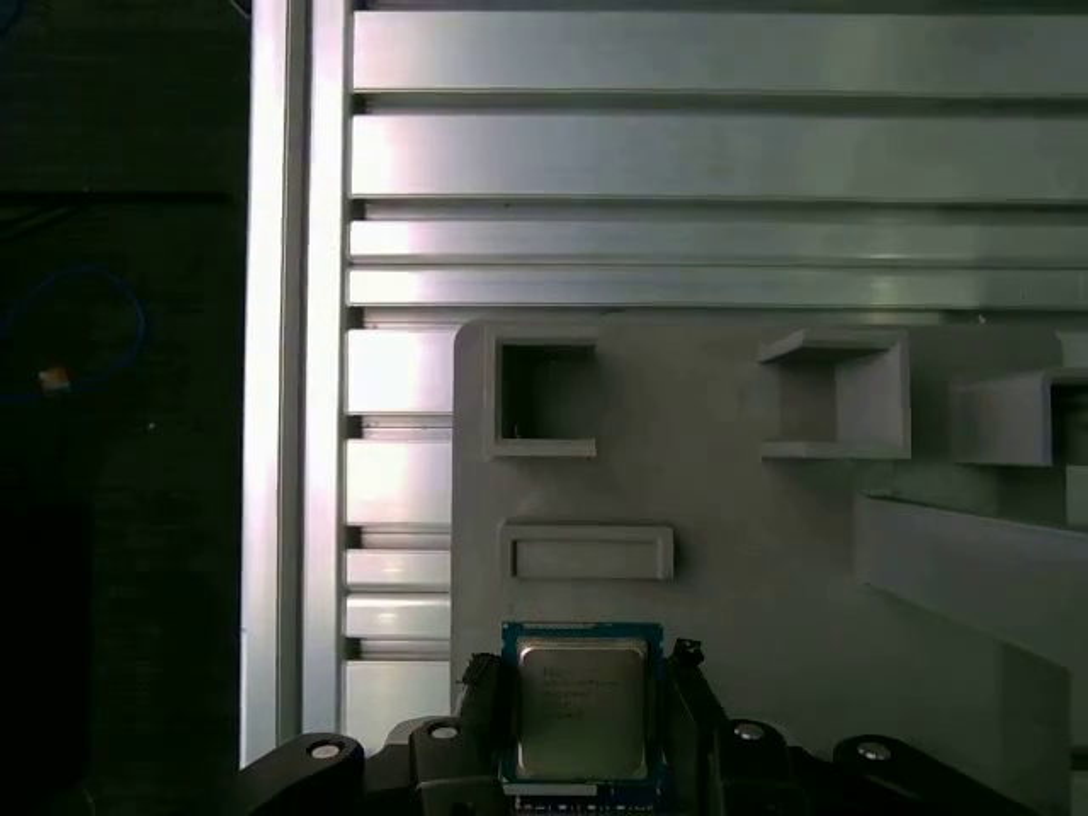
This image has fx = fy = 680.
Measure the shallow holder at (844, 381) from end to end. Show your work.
Real size ~ 3.8 cm
Edges: (834, 330), (834, 458)
Apparent size = 458 - 330 = 128 px
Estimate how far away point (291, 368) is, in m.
0.25
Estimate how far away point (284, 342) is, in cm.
24.6
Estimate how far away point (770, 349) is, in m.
0.23
